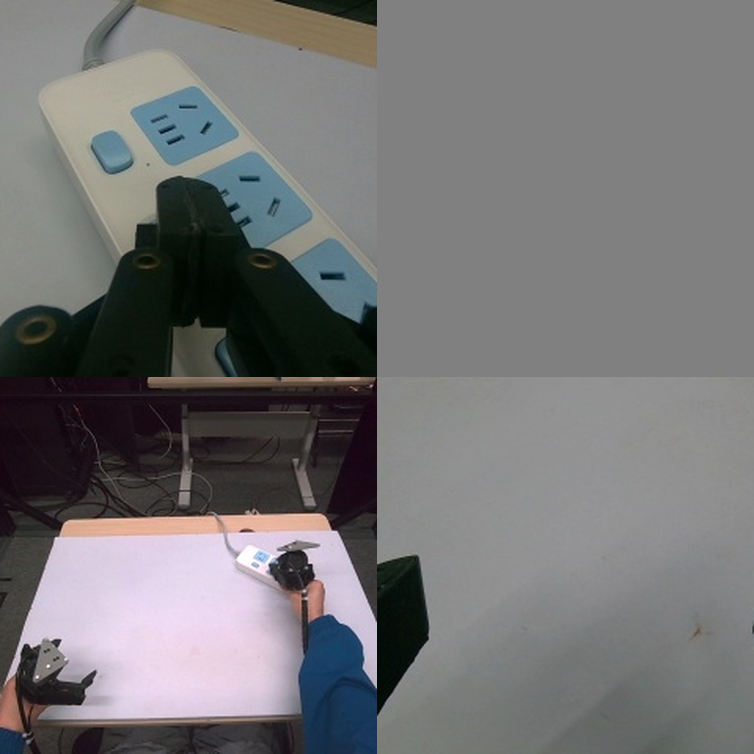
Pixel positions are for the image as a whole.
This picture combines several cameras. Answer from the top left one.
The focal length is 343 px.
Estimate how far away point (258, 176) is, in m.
0.125
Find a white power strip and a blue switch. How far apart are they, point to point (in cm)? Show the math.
White power strip: at (159, 149), depth ≈ 13.1 cm
Blue switch: at (112, 151), depth ≈ 12.8 cm
Difference across the image ≈ 1.8 cm
Depth difference = 13.1 - 12.8 = 0.3 cm
Distance = √(difference across the image² + depth difference²) = √(1.8² + 0.3²) = 1.8 cm
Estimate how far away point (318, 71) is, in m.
0.209
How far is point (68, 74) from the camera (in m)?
0.200
